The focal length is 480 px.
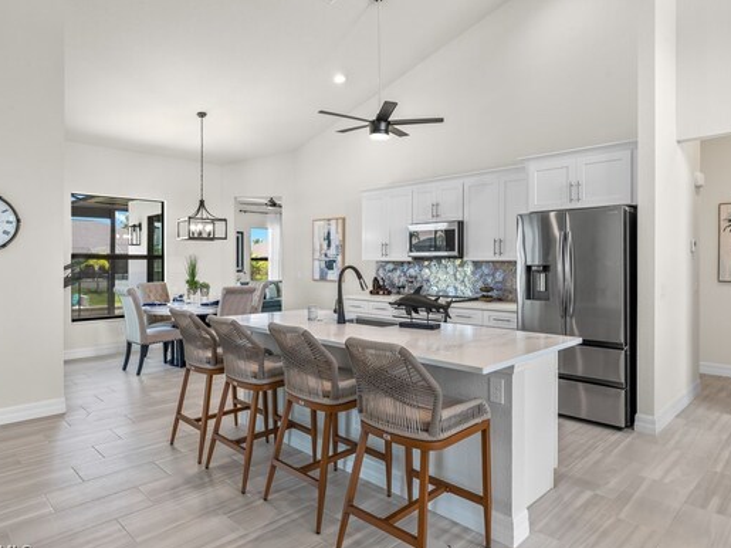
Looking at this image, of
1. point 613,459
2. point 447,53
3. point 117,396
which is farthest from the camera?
point 447,53

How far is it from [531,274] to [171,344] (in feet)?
15.8

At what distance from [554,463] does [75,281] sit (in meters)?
7.12

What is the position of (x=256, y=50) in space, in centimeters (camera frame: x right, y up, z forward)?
(-118, 243, 530)

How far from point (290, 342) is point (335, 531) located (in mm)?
995

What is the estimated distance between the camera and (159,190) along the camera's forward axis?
8.13 m

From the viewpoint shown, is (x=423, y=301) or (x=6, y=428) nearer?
(x=423, y=301)

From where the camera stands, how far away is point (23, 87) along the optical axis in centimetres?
433

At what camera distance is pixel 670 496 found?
110 inches

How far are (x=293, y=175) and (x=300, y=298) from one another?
2115mm

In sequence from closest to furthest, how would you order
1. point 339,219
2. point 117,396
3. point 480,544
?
point 480,544, point 117,396, point 339,219

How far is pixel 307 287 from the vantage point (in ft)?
26.5

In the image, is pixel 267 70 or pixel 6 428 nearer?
pixel 6 428

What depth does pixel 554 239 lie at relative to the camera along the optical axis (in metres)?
4.24

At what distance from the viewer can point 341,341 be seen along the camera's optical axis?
2772 mm

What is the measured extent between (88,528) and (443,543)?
1.84 meters

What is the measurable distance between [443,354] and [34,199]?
4.04 meters

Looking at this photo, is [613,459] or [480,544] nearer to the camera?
[480,544]

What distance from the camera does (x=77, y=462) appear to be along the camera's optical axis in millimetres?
3486

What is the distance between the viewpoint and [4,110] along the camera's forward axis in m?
4.25

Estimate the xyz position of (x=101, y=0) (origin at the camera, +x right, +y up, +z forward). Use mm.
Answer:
(-2302, 2393, 4326)

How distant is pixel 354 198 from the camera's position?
726 cm

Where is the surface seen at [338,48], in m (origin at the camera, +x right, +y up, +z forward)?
(-0.31, 2.61, 5.61)
